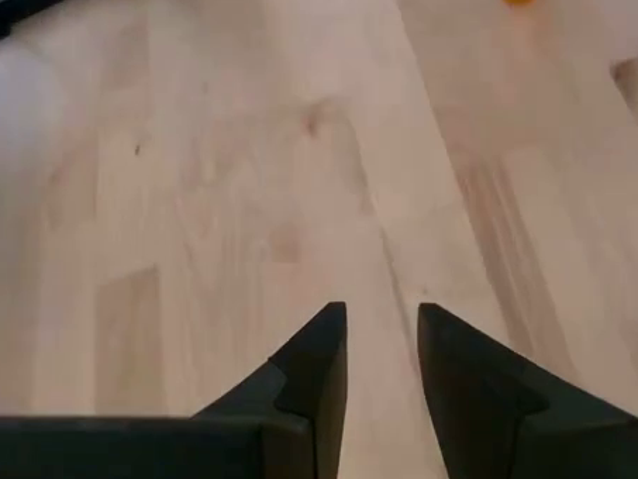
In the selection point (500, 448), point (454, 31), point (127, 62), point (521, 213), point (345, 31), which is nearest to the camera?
point (500, 448)

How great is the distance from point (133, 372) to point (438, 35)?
10.75 inches

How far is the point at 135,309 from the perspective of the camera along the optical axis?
283mm

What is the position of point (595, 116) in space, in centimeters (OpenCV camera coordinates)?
(14.4, -6.4, 23.1)

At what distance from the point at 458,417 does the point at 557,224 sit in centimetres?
17.5

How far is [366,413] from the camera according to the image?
0.715 feet

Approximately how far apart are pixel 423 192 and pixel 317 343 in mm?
181

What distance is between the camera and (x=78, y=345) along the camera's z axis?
0.287 meters

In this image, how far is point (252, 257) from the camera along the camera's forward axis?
26.8cm

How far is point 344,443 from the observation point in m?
0.217

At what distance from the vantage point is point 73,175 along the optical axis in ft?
1.118

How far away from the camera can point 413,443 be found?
207 millimetres

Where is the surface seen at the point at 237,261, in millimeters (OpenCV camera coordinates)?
(-48, 13, 271)

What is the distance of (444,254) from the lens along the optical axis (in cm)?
23.2

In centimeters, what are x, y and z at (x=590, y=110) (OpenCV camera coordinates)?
(14.2, -6.7, 23.3)

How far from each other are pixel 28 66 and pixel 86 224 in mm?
187

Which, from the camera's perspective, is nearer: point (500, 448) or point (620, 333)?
point (500, 448)

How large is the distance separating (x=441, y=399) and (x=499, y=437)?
2.4 cm

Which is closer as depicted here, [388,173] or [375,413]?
[375,413]

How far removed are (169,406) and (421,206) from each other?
0.177m

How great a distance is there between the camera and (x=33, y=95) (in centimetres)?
38.9

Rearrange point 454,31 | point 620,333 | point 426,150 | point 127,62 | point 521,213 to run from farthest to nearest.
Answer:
point 127,62 → point 454,31 → point 426,150 → point 521,213 → point 620,333

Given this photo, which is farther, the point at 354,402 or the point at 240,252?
the point at 240,252
